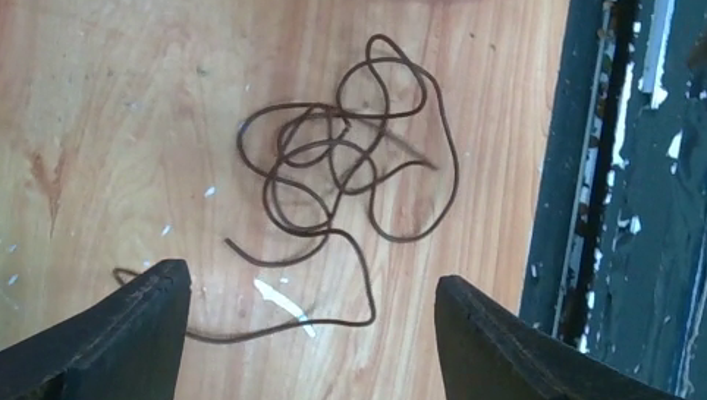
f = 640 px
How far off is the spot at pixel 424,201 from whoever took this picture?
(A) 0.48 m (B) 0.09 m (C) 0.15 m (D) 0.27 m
D
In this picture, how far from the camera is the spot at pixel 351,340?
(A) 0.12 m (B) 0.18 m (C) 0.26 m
C
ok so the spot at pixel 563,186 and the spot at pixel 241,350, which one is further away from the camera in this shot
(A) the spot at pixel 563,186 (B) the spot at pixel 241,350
A
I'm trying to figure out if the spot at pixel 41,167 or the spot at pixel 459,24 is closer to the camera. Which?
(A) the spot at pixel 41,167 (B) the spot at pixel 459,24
A
